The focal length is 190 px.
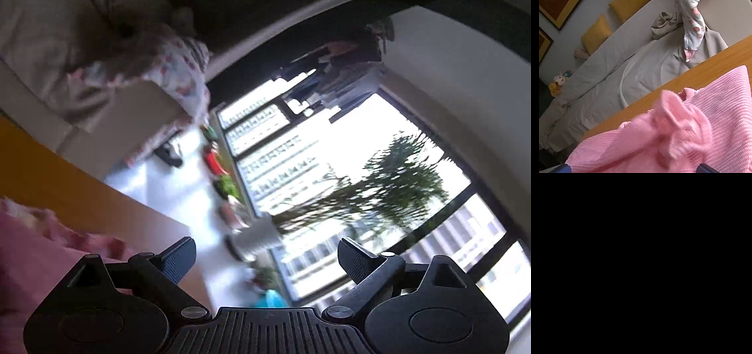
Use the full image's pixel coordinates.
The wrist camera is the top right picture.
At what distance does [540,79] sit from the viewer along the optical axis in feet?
8.718

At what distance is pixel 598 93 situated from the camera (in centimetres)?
145.0

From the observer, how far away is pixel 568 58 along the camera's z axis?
7.348ft

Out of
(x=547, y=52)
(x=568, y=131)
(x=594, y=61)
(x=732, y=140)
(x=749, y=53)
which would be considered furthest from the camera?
(x=547, y=52)

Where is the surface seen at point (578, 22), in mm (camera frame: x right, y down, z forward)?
(-712, -727, 1921)

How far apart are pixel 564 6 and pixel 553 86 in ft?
3.557

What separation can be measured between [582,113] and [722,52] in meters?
1.310

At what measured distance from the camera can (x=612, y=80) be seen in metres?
1.356

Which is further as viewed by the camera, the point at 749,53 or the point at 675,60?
the point at 675,60

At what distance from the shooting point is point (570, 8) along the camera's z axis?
1841 millimetres

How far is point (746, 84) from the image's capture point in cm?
17.2

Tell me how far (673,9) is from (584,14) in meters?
1.021

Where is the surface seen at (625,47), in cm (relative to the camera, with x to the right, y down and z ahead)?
(-17.4, -34.8, 166.8)

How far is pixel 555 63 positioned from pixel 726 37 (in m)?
2.238

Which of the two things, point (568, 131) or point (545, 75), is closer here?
point (568, 131)

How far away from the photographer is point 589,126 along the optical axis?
138.8cm

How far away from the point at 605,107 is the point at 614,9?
0.949m

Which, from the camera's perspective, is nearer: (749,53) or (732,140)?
(732,140)

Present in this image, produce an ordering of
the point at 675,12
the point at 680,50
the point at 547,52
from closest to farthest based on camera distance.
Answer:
the point at 680,50, the point at 675,12, the point at 547,52

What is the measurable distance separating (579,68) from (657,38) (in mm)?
1121

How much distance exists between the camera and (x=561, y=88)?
2313 mm

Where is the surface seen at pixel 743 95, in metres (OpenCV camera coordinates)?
(0.091, 0.005, 0.161)

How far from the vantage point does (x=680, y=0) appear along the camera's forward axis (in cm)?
70.5
